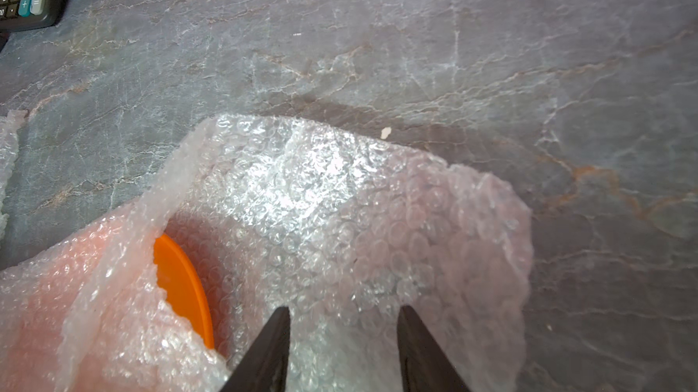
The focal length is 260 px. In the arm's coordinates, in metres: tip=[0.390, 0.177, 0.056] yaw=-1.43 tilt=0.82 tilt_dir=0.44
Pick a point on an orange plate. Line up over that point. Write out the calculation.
Orange plate: at (178, 279)
Where the gripper would land: (365, 307)
Offset right in the image ≈ -0.107 m
Offset up in the image ≈ 0.011 m
Image right, in the arm's axes = (cos(yaw), sin(yaw)) = (cos(-1.43), sin(-1.43)) = (0.140, -0.990)
Image up, in the arm's axes = (-sin(yaw), cos(yaw)) = (0.990, 0.140)
Move = offset right · image right + offset up · image up = -0.107 · (0.140, -0.990) + 0.011 · (0.990, 0.140) = (-0.004, 0.107) m
Target = tip + move = (0.390, 0.177) + (-0.004, 0.107) = (0.386, 0.284) m
Distance to move = √((-0.004)² + 0.107²) = 0.107 m
Lined up to begin with (within 0.02 m)? 0.107 ≥ 0.02, so no
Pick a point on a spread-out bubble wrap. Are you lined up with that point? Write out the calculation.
Spread-out bubble wrap: at (324, 221)
Where the gripper would land: (365, 307)
Offset right in the image ≈ -0.022 m
Offset up in the image ≈ 0.042 m
Image right, in the arm's axes = (cos(yaw), sin(yaw)) = (cos(-1.43), sin(-1.43)) = (0.140, -0.990)
Image up, in the arm's axes = (-sin(yaw), cos(yaw)) = (0.990, 0.140)
Move = offset right · image right + offset up · image up = -0.022 · (0.140, -0.990) + 0.042 · (0.990, 0.140) = (0.038, 0.028) m
Target = tip + move = (0.390, 0.177) + (0.038, 0.028) = (0.428, 0.205) m
Distance to move = √(0.038² + 0.028²) = 0.047 m
Lined up (within 0.02 m)? 0.047 ≥ 0.02, so no
